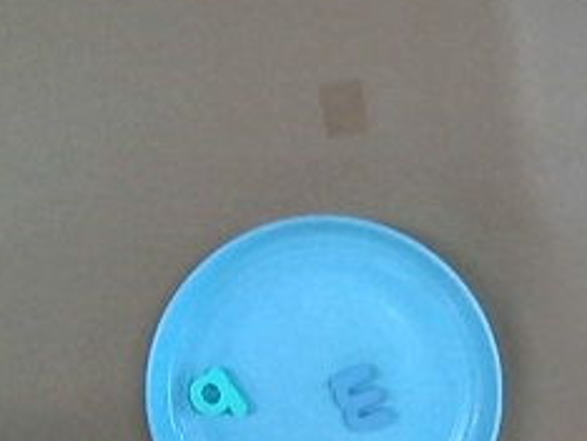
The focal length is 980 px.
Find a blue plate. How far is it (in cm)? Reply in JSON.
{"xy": [324, 362], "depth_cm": 55.7}
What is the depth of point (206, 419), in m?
0.556
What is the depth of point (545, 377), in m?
0.562
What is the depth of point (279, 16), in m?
0.544
